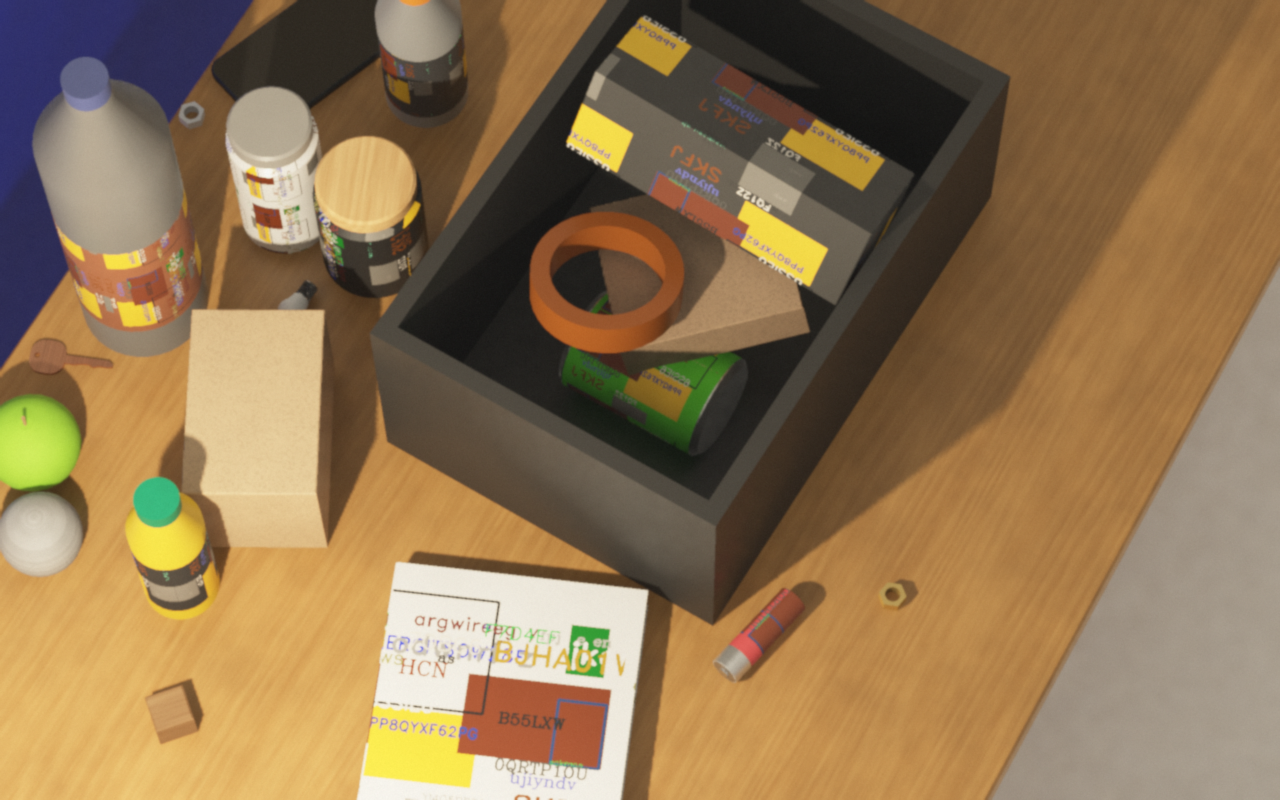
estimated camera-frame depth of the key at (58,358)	8.7 feet
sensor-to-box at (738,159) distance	8.2 feet
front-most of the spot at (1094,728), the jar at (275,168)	the jar at (275,168)
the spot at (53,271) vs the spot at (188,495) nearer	the spot at (188,495)
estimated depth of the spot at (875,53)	8.6 feet
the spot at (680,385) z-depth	8.4 feet
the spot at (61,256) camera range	10.7 feet
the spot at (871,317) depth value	8.3 feet
